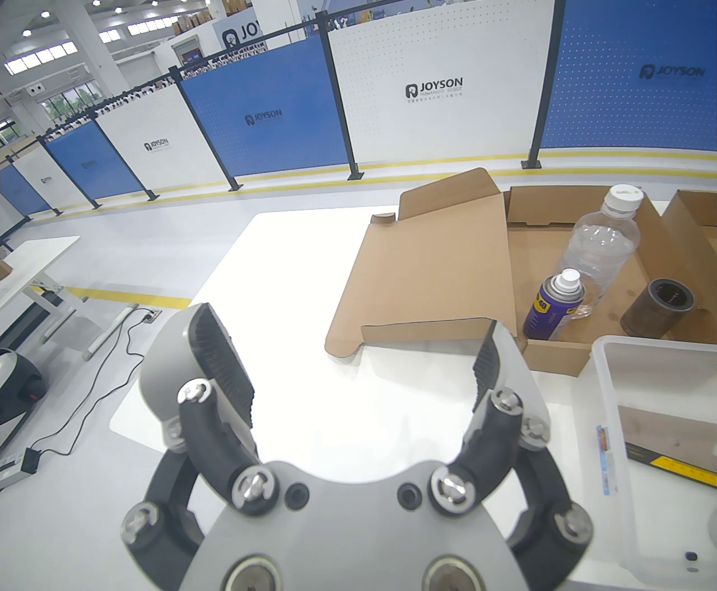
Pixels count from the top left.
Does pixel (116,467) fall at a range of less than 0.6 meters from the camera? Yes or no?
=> No.
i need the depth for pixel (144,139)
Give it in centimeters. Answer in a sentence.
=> Looking through the camera, pixel (144,139) is about 287.3 centimeters away.
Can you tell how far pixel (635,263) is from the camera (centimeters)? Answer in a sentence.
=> From the lens, pixel (635,263) is about 39.2 centimeters away.
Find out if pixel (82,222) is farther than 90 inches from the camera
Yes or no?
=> Yes.
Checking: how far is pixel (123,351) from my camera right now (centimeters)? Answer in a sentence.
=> From the viewpoint of this photo, pixel (123,351) is 165.6 centimeters away.
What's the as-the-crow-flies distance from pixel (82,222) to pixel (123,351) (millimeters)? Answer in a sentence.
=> The distance of pixel (82,222) from pixel (123,351) is about 3606 millimeters.
